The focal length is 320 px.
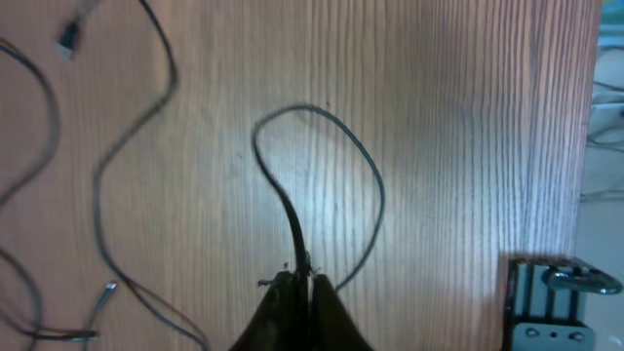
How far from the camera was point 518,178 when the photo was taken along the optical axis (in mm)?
304

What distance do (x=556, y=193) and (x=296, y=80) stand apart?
27.5cm

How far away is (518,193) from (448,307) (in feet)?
0.442

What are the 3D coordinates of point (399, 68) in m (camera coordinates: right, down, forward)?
(0.088, -0.103, 0.307)

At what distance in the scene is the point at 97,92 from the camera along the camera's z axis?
35.2cm

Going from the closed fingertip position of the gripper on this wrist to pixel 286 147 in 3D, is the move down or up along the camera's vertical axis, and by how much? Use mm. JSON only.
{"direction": "up", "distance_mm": 62}

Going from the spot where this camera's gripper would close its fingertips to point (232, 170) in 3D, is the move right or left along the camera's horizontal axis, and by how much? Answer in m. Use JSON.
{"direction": "left", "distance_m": 0.082}

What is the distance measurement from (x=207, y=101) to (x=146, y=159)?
0.097 m

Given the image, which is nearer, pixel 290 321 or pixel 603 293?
pixel 290 321

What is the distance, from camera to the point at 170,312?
0.370 m

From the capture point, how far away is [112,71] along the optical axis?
34.7 cm

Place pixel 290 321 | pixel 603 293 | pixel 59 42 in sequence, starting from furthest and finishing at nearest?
pixel 59 42
pixel 603 293
pixel 290 321

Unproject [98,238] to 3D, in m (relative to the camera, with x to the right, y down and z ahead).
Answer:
(-0.250, 0.076, 0.372)

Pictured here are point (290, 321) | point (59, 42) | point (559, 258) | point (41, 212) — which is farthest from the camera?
point (41, 212)

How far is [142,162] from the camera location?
354 millimetres

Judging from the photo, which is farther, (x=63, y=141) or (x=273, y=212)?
(x=63, y=141)

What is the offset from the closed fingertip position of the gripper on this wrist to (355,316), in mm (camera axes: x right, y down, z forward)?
(50, 119, 246)

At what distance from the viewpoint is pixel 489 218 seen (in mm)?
311

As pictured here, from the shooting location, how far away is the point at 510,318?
0.308 metres

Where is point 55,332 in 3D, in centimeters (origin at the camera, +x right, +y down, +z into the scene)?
(-32.0, 20.0, 39.5)

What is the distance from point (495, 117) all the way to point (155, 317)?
1.416ft

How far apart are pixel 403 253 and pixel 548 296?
13.5cm

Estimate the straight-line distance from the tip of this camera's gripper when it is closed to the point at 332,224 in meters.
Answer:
0.240

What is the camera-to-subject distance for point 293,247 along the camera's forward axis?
0.340 metres

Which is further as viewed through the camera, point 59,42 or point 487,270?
point 59,42

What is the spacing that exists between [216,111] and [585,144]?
1.189ft

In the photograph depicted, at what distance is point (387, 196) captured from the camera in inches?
12.66
